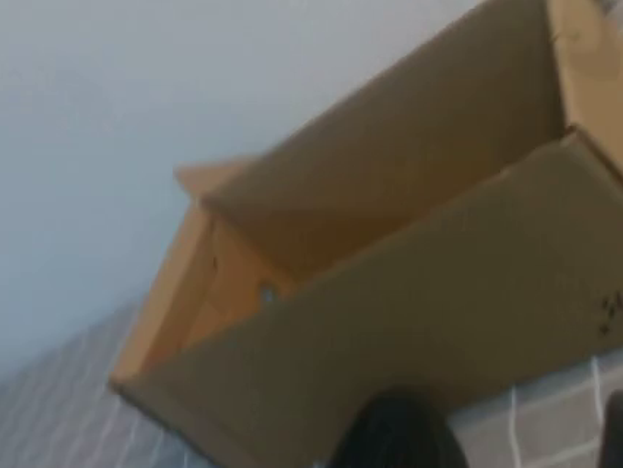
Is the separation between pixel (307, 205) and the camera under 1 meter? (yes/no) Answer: yes
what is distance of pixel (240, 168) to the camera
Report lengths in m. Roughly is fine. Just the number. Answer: 0.71
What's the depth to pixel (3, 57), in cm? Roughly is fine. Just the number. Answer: 85
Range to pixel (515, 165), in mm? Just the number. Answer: 388
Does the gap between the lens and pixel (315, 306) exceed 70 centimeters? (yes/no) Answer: no
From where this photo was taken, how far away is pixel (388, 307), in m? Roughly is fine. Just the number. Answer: 0.45
